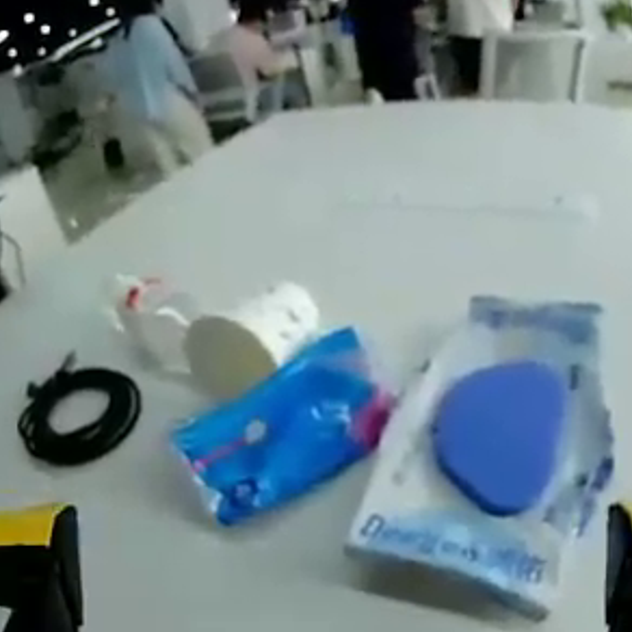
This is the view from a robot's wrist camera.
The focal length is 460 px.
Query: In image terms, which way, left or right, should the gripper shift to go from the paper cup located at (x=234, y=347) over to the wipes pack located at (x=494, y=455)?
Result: Right
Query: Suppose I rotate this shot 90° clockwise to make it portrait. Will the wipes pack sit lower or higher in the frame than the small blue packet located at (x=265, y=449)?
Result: Lower
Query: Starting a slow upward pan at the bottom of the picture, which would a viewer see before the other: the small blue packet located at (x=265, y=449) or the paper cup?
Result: The small blue packet
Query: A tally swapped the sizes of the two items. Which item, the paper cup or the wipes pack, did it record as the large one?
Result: The paper cup
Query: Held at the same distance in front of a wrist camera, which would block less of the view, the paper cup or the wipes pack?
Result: The paper cup
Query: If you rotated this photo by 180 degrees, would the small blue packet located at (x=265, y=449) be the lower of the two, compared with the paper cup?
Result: No
